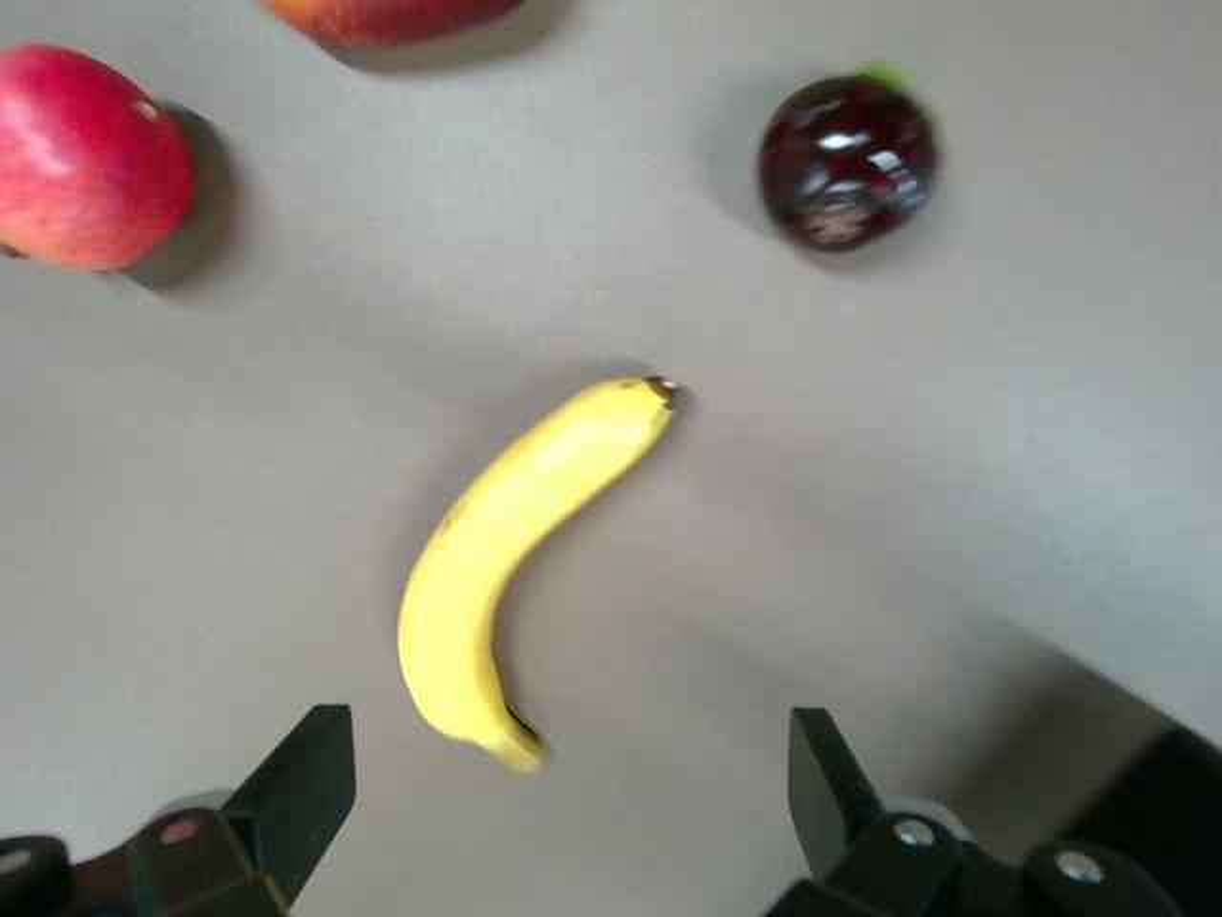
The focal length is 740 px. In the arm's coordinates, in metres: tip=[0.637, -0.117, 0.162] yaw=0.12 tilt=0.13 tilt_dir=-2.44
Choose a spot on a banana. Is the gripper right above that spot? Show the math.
Banana: at (608, 425)
Going straight down, the gripper lands at: (635, 546)
Gap right in the image: about -0.007 m
Gap up in the image: about 0.057 m
Image right, in the arm's axes = (cos(yaw), sin(yaw)) = (cos(0.12), sin(0.12)) = (0.993, 0.120)
Image up, in the arm's axes = (-sin(yaw), cos(yaw)) = (-0.120, 0.993)
Move = gap right * image right + gap up * image up = -0.007 * (0.993, 0.120) + 0.057 * (-0.120, 0.993) = (-0.014, 0.056) m
Goal = tip + move = (0.637, -0.117) + (-0.014, 0.056) = (0.623, -0.061) m
Length of the move = sqrt((-0.014)^2 + 0.056^2) = 0.058 m
Lined up (within 0.02 m)? 0.058 >= 0.02, so no
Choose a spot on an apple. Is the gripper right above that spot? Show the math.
Apple: at (96, 163)
Going straight down, the gripper lands at: (635, 546)
Gap right in the image: about -0.187 m
Gap up in the image: about 0.155 m
Image right, in the arm's axes = (cos(yaw), sin(yaw)) = (cos(0.12), sin(0.12)) = (0.993, 0.120)
Image up, in the arm's axes = (-sin(yaw), cos(yaw)) = (-0.120, 0.993)
Move = gap right * image right + gap up * image up = -0.187 * (0.993, 0.120) + 0.155 * (-0.120, 0.993) = (-0.204, 0.131) m
Goal = tip + move = (0.637, -0.117) + (-0.204, 0.131) = (0.433, 0.014) m
Length of the move = sqrt((-0.204)^2 + 0.131^2) = 0.242 m
Lined up (within 0.02 m)? 0.242 >= 0.02, so no
